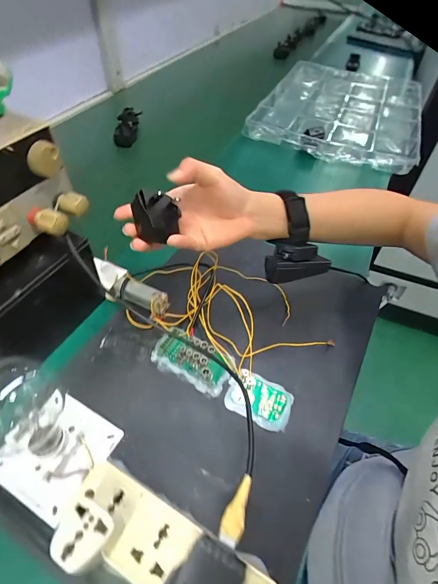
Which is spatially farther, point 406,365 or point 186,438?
point 406,365

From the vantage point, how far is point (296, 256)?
359 mm

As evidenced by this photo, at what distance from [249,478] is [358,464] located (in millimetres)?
268

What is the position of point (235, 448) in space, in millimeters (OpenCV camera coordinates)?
(17, 155, 326)

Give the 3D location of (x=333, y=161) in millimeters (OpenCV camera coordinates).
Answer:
(238, -270, 683)

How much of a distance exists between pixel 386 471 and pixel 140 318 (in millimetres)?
344

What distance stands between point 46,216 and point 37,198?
27mm

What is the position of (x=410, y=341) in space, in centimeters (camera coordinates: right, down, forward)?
(72.2, 18.8, 124.5)

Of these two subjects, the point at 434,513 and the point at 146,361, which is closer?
the point at 434,513

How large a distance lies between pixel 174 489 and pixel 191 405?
0.08 meters

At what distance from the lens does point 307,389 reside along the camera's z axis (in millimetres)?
366

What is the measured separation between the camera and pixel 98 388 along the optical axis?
0.35m

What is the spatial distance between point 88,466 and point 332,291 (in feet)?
1.19

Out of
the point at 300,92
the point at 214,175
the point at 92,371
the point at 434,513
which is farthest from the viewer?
the point at 300,92

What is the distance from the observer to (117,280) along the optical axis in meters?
0.43

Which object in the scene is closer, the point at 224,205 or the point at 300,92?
the point at 224,205

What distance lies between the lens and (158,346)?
1.252ft

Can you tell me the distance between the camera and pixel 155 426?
333mm

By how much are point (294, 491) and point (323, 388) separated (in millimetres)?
108

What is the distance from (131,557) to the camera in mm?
246

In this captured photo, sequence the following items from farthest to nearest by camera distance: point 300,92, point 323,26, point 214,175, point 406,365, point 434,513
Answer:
point 323,26, point 406,365, point 300,92, point 214,175, point 434,513

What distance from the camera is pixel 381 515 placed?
0.35 metres

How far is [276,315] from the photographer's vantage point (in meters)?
0.43
